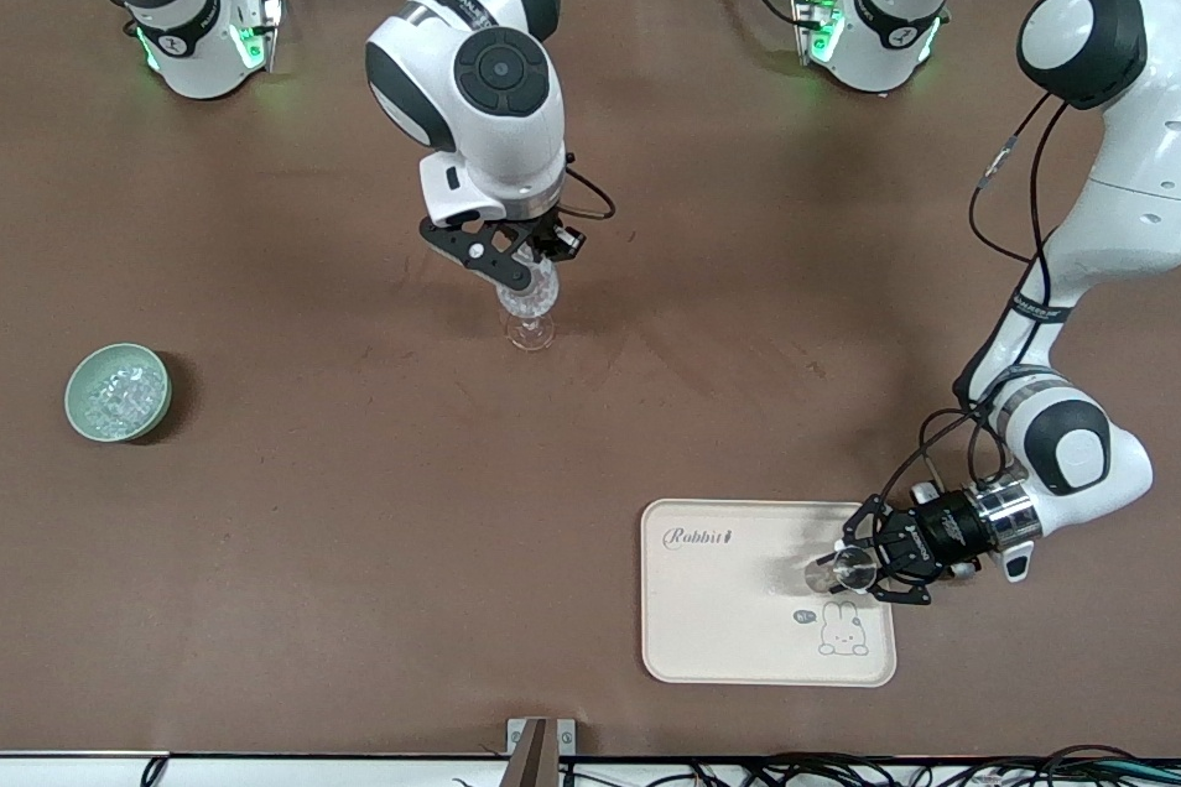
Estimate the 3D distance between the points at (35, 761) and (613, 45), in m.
1.26
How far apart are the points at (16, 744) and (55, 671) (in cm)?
8.7
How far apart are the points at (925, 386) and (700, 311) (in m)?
0.32
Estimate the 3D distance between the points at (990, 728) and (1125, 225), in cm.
59.5
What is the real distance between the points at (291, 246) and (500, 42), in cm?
71.1
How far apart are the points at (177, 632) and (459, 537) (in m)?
0.36
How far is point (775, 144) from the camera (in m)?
1.25
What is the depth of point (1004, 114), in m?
1.26
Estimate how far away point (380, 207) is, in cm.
122.4
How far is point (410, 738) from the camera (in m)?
0.97
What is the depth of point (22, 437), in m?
1.10
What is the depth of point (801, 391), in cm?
110.3
